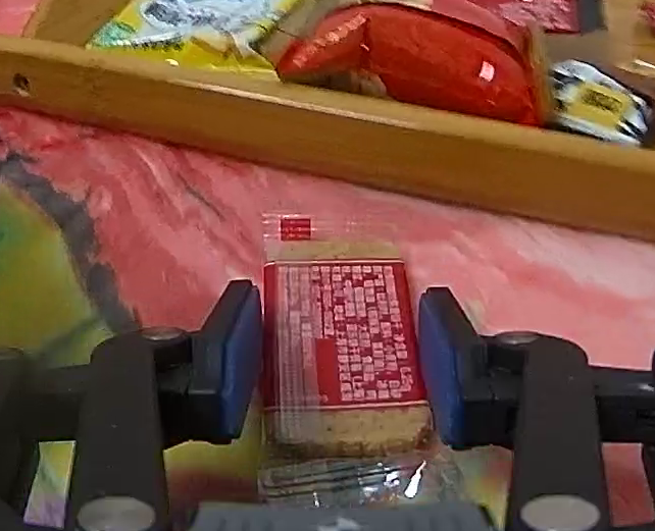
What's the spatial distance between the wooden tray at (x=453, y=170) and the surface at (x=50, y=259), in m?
0.116m
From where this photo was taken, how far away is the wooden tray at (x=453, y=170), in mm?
212mm
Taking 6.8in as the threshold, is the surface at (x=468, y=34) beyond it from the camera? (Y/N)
Y
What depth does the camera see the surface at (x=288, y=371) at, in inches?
5.5in
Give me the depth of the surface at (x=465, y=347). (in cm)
10.9cm
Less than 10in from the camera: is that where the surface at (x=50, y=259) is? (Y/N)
Y
